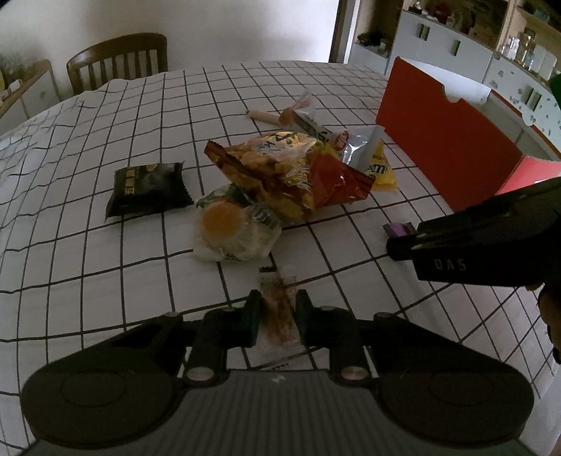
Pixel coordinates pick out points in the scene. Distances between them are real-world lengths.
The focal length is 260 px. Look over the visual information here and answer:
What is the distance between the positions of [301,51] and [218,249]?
1.223 m

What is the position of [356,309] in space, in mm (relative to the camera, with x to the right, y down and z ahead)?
(54, 52, 170)

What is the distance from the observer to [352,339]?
3.04 inches

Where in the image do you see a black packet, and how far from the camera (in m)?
(147,186), 0.192 m

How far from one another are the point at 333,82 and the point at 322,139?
0.955 ft

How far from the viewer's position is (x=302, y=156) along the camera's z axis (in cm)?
16.5

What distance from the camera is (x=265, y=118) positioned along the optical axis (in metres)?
0.300

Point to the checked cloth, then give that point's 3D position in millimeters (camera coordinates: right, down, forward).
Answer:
[105, 267], at (-133, 26, 171)

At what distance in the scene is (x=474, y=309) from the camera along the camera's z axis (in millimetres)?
172

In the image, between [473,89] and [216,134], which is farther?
[473,89]

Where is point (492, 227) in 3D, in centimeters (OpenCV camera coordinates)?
(10.6, -0.3, 9.8)

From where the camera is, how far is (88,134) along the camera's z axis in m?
0.278

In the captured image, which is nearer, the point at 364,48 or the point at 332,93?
the point at 332,93

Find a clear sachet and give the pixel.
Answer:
[277,309]

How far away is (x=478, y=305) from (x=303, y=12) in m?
1.241

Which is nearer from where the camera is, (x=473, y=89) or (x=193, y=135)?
(x=193, y=135)

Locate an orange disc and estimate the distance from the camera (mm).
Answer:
[231, 228], 165 mm

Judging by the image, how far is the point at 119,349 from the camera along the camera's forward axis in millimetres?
62

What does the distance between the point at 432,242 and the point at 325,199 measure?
8.5cm

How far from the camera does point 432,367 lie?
0.180 ft

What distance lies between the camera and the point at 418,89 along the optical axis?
0.241m
